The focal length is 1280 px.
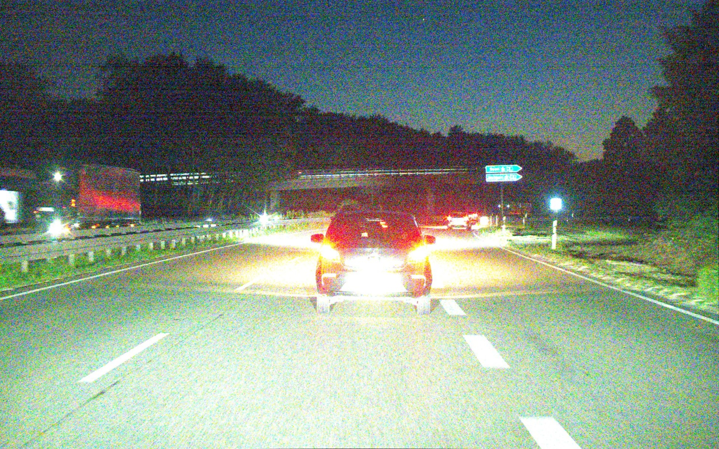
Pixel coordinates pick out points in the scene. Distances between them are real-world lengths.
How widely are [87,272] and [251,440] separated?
19973 millimetres

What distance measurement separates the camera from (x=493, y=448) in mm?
8230

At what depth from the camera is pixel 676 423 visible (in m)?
9.20

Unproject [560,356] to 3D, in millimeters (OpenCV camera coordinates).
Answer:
(2116, 1403, 13323)

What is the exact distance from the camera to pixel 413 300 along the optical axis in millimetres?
16674

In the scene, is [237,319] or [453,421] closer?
[453,421]

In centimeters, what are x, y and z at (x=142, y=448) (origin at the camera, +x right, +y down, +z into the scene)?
(-135, 143, 809)

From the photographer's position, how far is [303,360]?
1276 centimetres

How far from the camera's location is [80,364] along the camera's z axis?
40.3 feet

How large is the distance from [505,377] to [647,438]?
3087 millimetres

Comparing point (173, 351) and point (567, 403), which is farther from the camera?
point (173, 351)

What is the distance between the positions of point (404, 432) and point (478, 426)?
24.9 inches

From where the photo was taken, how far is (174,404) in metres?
9.88

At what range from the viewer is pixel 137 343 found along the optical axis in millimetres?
14040

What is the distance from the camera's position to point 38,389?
34.8 feet

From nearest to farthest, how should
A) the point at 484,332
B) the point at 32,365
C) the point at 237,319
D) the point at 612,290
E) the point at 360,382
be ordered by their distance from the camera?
the point at 360,382
the point at 32,365
the point at 484,332
the point at 237,319
the point at 612,290

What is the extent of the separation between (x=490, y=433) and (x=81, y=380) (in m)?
4.09

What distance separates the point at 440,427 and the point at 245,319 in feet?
27.8

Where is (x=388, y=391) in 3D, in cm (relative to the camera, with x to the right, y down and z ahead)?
(26, 143, 1074)

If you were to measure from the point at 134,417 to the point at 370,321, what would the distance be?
812cm

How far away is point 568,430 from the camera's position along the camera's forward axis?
8.96 metres

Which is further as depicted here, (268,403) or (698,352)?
(698,352)

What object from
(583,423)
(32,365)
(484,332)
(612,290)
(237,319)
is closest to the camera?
(583,423)
